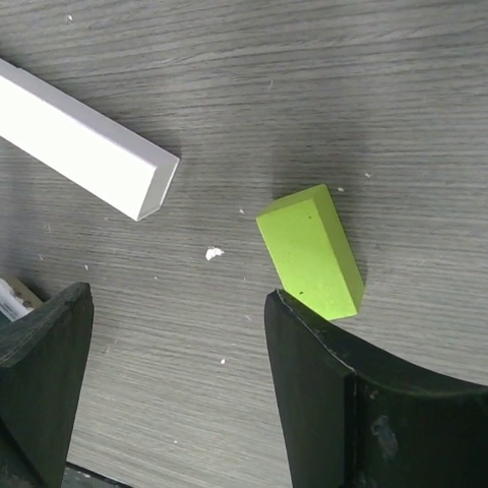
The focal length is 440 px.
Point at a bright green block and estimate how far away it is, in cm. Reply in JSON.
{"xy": [310, 250], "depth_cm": 17.0}
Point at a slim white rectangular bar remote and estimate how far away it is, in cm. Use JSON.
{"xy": [43, 120], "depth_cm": 20.3}
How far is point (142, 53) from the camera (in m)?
0.198
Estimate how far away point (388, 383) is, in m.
0.066
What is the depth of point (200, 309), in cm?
23.3
